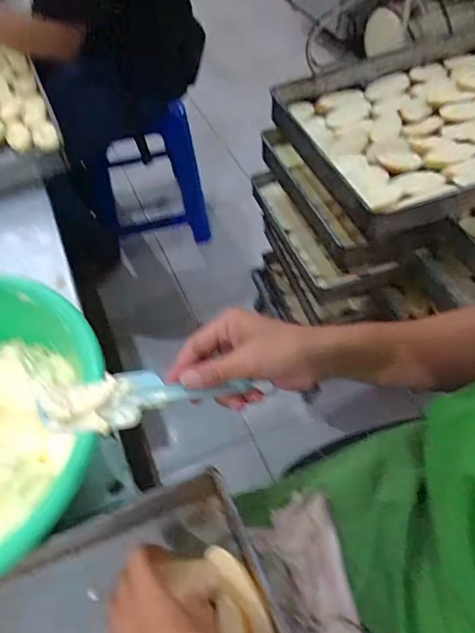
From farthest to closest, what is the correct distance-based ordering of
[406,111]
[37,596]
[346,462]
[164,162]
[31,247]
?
[164,162], [406,111], [31,247], [346,462], [37,596]

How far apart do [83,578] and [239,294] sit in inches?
44.54

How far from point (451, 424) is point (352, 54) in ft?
6.612

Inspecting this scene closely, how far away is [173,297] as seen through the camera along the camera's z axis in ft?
4.493

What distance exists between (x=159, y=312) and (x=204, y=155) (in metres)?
0.770

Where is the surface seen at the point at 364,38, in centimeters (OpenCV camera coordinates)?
(49.8, -111.0, 188.2)

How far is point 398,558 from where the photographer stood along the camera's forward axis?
1.331ft

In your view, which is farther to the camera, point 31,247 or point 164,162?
point 164,162

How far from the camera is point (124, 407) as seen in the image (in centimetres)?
32.3

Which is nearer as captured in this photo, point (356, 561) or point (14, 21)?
point (356, 561)

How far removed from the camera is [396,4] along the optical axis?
5.850 feet

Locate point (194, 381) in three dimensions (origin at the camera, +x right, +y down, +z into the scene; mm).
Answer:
(-34, 51, 353)

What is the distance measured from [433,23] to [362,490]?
2.066m

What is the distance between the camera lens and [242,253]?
1.516 meters

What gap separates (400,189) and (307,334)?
48.0 centimetres

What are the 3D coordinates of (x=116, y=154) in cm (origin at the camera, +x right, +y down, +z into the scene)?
(-40.8, -54.0, 149.6)

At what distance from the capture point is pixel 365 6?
1811mm

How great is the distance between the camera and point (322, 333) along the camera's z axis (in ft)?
1.201

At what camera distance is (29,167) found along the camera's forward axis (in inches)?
27.42

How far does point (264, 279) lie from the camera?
1241mm

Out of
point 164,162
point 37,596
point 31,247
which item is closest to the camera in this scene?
point 37,596

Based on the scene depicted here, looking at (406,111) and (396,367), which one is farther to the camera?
(406,111)

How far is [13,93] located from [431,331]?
86.8 centimetres
